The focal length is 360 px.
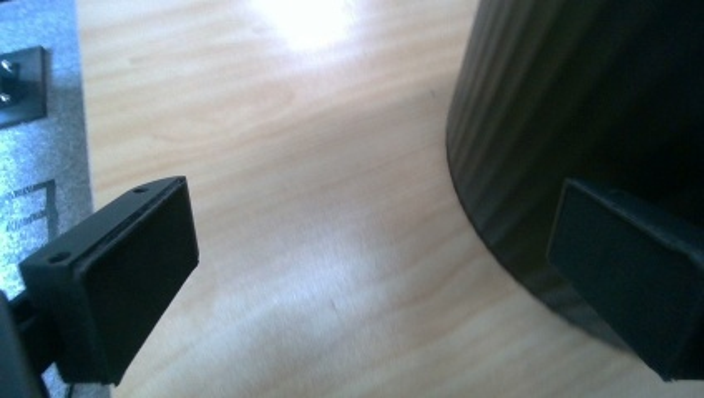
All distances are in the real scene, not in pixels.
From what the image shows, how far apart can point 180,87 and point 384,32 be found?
0.127 metres

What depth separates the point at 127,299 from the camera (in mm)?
63

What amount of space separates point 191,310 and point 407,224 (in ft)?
0.326

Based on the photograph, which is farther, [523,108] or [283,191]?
[283,191]

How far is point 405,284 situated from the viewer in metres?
0.154

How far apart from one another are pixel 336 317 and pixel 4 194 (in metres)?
1.114

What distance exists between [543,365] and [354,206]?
101mm

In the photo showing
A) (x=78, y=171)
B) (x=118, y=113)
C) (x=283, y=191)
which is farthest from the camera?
(x=78, y=171)

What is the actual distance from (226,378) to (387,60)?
18.5cm

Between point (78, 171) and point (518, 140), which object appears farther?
point (78, 171)

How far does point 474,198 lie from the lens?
6.21 inches

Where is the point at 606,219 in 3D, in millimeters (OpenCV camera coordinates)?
(51, 4, 71)

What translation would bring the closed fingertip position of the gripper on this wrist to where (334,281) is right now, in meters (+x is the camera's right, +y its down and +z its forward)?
(-0.012, 0.040, 0.046)

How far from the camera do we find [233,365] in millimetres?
139

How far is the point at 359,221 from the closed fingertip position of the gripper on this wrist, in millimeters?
61

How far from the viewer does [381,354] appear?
0.141m

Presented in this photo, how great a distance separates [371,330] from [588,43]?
0.389 ft

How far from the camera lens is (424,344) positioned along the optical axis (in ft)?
0.469

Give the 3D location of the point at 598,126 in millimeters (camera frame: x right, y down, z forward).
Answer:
(56, -17, 82)

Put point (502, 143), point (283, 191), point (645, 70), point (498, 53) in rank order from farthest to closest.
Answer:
point (283, 191)
point (502, 143)
point (498, 53)
point (645, 70)

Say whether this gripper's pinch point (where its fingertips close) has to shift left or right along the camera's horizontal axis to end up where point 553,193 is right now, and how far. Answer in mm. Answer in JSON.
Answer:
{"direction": "right", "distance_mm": 52}

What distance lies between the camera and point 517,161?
111 millimetres

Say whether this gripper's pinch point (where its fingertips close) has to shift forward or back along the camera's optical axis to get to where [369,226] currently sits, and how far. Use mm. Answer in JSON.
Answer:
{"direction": "forward", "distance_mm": 58}

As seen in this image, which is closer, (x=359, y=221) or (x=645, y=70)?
(x=645, y=70)

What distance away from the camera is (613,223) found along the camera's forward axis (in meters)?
0.070

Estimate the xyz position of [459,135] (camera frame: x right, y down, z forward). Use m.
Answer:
(0.048, -0.029, 0.163)

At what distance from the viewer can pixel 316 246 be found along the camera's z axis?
0.528 feet
